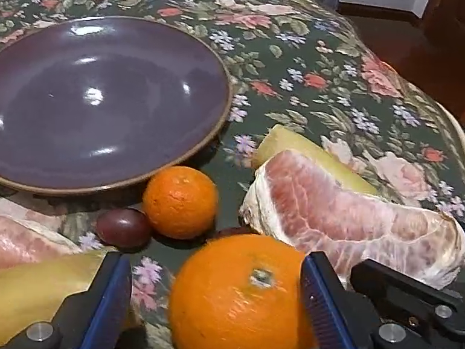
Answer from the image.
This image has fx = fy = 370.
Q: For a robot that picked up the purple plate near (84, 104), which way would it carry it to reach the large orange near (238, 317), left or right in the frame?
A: right
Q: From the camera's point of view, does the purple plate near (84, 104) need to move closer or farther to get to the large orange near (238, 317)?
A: closer
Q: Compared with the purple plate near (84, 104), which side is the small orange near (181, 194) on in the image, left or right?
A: right
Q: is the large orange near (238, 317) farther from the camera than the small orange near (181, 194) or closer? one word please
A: closer
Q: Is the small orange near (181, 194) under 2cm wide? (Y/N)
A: N
